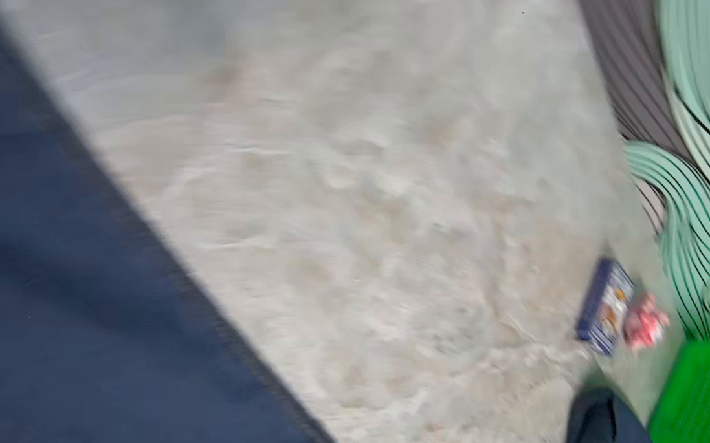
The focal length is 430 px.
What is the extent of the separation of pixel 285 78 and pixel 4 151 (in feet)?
0.471

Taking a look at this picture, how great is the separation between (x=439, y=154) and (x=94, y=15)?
23.3cm

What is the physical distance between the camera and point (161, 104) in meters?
0.251

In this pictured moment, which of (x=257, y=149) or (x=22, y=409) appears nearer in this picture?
(x=22, y=409)

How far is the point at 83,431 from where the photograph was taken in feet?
0.763

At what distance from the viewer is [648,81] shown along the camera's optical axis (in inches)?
18.54

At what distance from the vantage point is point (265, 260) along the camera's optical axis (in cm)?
28.0

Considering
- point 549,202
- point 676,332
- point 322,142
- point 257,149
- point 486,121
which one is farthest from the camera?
point 676,332

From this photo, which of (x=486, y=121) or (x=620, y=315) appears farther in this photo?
(x=620, y=315)

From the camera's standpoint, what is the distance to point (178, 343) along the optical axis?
0.254m

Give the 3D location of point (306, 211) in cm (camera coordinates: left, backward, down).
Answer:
(3.0, -29.3, -0.6)

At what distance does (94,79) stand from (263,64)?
0.088 m

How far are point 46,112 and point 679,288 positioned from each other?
2.491ft

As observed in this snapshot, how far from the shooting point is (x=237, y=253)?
10.68 inches

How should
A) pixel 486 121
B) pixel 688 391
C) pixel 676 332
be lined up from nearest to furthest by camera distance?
1. pixel 486 121
2. pixel 688 391
3. pixel 676 332

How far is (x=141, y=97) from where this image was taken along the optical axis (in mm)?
246

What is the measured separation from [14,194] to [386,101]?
0.718 ft

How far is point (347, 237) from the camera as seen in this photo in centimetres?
30.9

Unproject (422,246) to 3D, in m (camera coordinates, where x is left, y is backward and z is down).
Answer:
(-0.055, -0.343, 0.019)

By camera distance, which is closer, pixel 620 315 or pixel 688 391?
pixel 620 315

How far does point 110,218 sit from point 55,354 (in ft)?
0.218

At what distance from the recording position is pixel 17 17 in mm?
221

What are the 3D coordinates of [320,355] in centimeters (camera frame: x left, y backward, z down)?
(2.3, -29.9, 8.6)
